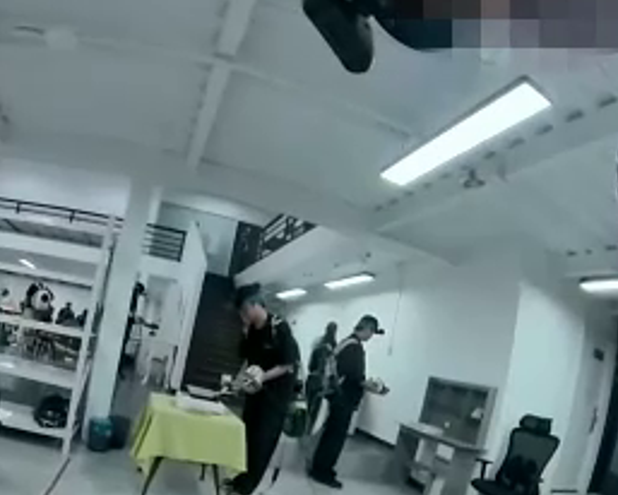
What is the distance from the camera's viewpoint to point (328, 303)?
17.999ft

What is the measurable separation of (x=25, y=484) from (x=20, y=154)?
2.836m

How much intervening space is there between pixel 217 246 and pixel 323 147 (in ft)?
9.437

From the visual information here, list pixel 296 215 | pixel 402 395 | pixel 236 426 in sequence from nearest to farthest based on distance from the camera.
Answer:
pixel 236 426 → pixel 296 215 → pixel 402 395

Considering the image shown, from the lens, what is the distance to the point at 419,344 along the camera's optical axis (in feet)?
14.460

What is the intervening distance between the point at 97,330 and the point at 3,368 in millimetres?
884

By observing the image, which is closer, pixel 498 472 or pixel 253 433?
pixel 253 433

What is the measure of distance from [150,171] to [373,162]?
1.860 m

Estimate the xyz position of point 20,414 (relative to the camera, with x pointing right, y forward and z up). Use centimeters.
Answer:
(-212.5, 191.4, -117.5)

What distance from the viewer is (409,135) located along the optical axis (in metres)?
2.698

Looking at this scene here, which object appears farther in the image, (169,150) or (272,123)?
(169,150)

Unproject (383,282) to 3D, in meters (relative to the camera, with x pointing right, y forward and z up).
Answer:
(1.033, 5.297, -0.457)

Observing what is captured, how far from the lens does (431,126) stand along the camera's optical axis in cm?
252.7

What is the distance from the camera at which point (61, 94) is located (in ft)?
7.655

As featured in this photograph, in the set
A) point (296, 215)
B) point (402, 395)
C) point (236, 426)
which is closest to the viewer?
point (236, 426)

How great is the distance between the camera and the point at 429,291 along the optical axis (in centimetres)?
459.5

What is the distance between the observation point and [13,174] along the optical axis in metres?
5.402

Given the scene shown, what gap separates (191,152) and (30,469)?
267.1 cm

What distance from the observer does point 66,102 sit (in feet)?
7.957

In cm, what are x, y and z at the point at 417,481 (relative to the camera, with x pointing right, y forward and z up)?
(127.7, 336.7, -227.3)

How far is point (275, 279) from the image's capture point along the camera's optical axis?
525.2cm

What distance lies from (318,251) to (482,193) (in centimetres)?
213.2

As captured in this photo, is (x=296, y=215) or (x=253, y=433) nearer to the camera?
(x=253, y=433)
